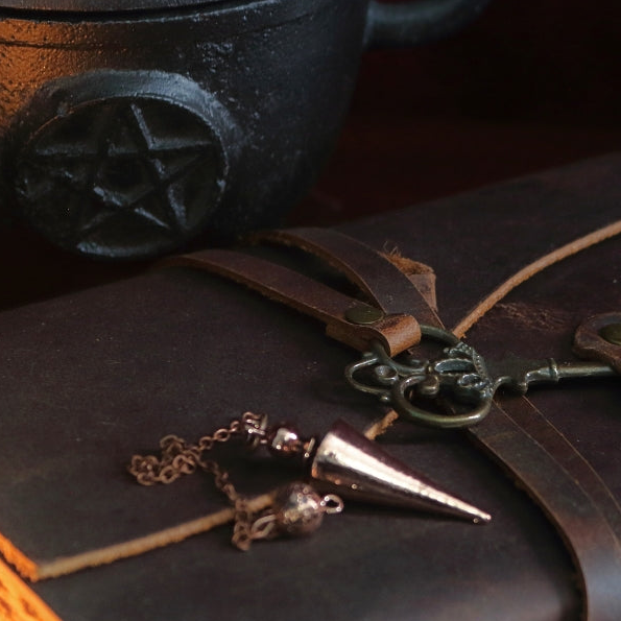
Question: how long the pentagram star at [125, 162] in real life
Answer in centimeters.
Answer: about 4.3 centimeters

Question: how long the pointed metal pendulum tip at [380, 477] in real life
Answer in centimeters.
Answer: about 3.7 centimeters

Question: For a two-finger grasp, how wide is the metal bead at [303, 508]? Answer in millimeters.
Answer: about 10 millimeters

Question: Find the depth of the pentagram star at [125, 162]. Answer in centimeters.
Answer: about 55.0 centimeters

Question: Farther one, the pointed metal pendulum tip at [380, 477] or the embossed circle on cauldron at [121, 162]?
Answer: the embossed circle on cauldron

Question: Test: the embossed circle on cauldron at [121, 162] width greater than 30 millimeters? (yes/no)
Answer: yes

